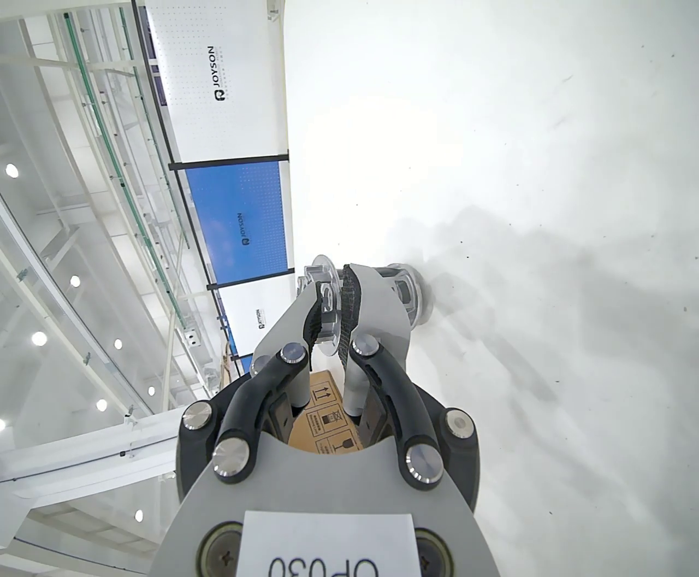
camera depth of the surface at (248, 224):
9.8 feet
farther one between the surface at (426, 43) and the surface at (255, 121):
The surface at (255, 121)
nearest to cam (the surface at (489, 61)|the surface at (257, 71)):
The surface at (489, 61)
